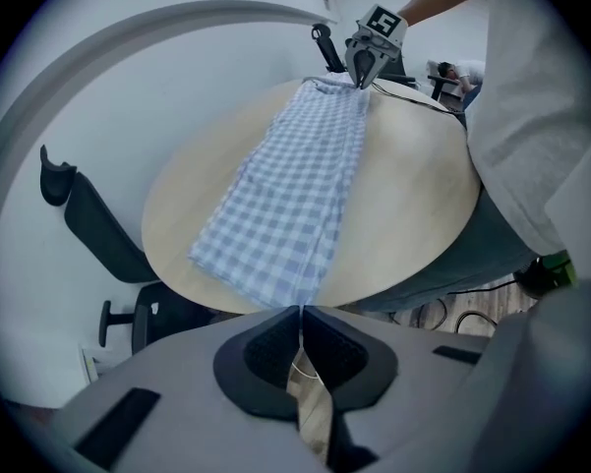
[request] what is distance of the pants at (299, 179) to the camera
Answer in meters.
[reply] about 0.17 m
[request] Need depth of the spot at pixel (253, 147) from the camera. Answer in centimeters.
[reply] about 26 cm
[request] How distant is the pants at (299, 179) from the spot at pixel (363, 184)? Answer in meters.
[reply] about 0.08 m
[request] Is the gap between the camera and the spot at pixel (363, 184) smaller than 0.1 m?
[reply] no
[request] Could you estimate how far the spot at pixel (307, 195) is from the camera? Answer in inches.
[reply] about 6 in
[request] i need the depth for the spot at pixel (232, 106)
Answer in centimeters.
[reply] about 52 cm
